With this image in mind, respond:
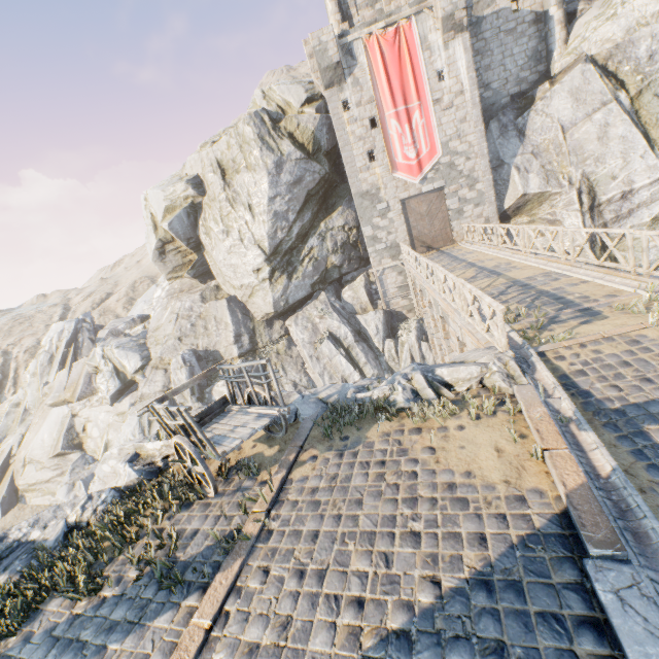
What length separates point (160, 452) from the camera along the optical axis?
22.9 feet

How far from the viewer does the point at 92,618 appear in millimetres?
4133

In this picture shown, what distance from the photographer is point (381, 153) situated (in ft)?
72.0

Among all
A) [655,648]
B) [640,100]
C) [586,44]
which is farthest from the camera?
[586,44]

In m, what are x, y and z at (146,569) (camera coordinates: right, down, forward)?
(-2.54, 3.35, 4.59)

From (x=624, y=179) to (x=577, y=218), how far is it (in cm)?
284

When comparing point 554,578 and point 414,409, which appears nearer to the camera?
point 554,578

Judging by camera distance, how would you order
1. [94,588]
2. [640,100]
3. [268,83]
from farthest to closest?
[268,83], [640,100], [94,588]

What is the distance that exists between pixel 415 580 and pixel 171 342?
27423 mm

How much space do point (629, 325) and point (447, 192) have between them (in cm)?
1841

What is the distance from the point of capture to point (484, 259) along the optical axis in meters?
15.7

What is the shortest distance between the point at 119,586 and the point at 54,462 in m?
28.1

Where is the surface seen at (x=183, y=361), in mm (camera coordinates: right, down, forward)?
(-10820, 2409, 24469)

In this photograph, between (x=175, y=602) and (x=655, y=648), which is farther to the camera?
(x=175, y=602)

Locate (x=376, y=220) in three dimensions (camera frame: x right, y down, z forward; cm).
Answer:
(331, -768, 2328)

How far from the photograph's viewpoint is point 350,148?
2200 centimetres

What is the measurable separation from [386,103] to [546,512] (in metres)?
23.7

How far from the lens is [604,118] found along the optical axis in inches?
758

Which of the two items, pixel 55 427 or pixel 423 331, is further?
pixel 55 427

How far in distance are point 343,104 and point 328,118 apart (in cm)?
216

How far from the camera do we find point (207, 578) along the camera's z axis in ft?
13.5

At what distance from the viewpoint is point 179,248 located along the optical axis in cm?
2970

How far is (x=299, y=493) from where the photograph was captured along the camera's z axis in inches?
199
